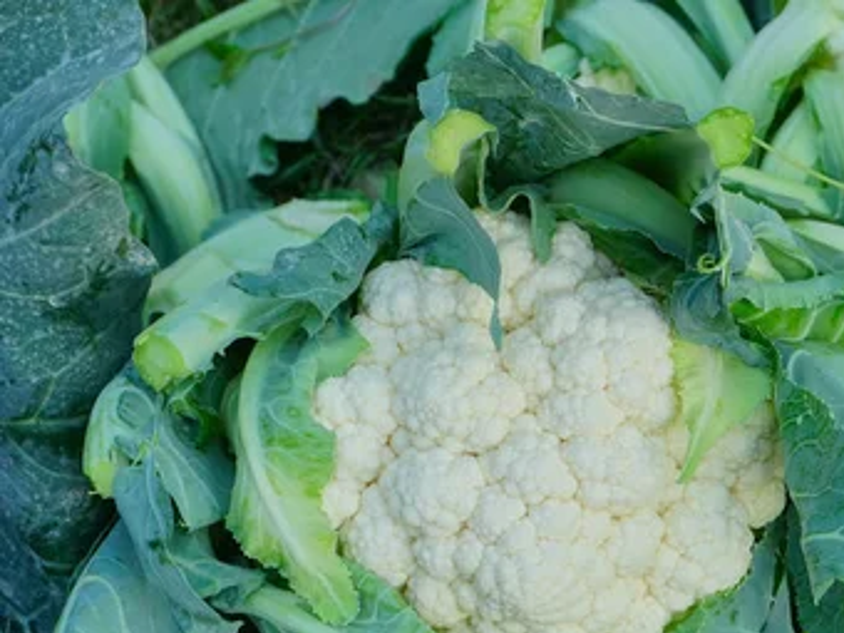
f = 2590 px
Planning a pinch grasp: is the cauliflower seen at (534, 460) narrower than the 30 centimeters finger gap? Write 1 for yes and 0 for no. 1
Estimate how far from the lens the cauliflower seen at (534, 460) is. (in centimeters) 84.9
